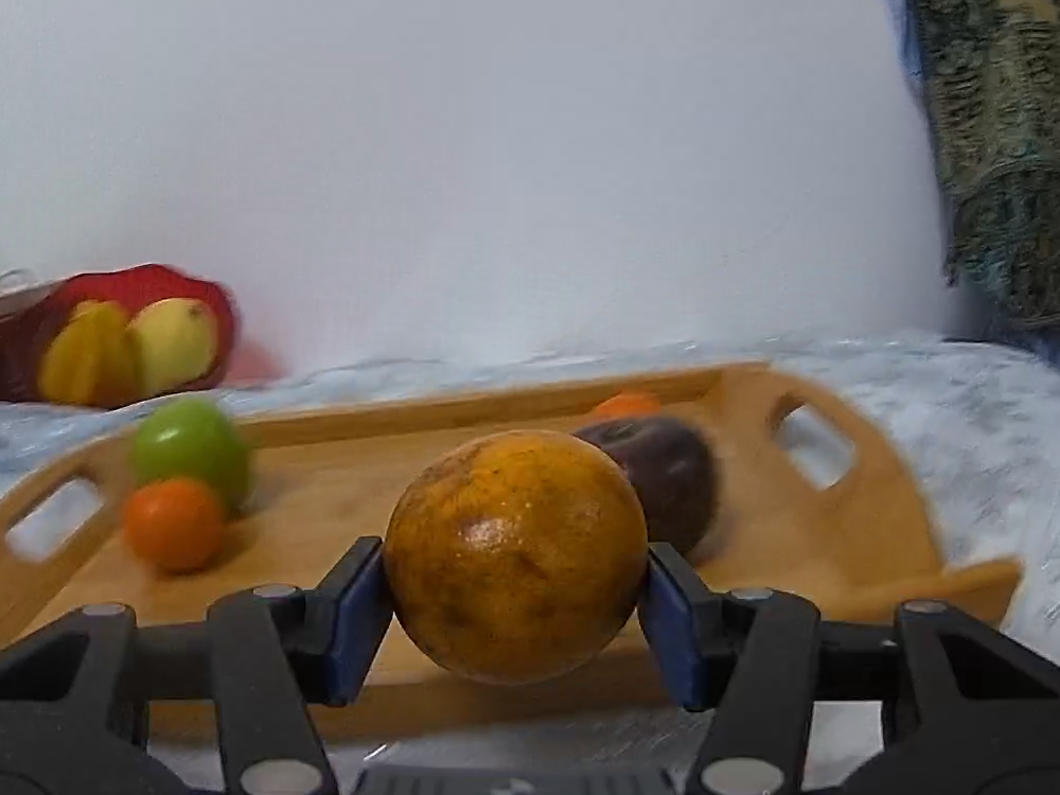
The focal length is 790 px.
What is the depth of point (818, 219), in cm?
73.3
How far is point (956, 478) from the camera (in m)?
0.304
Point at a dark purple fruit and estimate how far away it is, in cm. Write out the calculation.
Pixel: (669, 464)
Edge pixels: (627, 417), (706, 530)
Size in the image = √((706 - 627)² + (530 - 417)²) = 138 px
Physical size ≈ 4.6 cm
Depth = focal length × physical size / size in the image = 790 × 4.6 / 138 = 26.3 cm
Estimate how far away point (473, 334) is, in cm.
76.7
